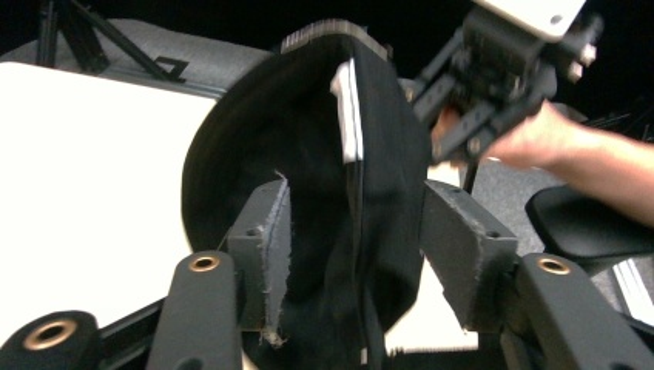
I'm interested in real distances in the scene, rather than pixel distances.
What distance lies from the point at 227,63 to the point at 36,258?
5.233 feet

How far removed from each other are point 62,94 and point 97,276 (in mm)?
260

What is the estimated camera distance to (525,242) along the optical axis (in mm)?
1225

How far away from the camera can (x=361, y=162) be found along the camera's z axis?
0.399 ft

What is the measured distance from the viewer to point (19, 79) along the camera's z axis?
0.415 m

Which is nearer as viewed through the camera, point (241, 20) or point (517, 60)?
point (517, 60)

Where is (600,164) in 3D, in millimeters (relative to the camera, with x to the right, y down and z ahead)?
(275, -21, 333)

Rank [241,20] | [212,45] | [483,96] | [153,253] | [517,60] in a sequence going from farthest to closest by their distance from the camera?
[212,45] → [241,20] → [153,253] → [483,96] → [517,60]

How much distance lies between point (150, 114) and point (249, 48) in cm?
156.3

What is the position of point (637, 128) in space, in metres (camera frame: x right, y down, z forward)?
(1.109, -0.202, 1.187)

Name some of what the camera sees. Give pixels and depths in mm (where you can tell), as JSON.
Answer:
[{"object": "black fabric cap", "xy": [309, 178]}, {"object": "pale wooden table", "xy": [84, 191], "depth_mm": 329}]

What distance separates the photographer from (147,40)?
68.41 inches

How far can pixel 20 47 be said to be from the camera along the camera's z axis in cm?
153.1

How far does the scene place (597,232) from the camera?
377 mm

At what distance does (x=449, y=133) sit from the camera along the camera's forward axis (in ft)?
0.715

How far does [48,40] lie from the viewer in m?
1.261

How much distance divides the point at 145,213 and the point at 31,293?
4.04 inches

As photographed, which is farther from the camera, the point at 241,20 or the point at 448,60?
the point at 241,20
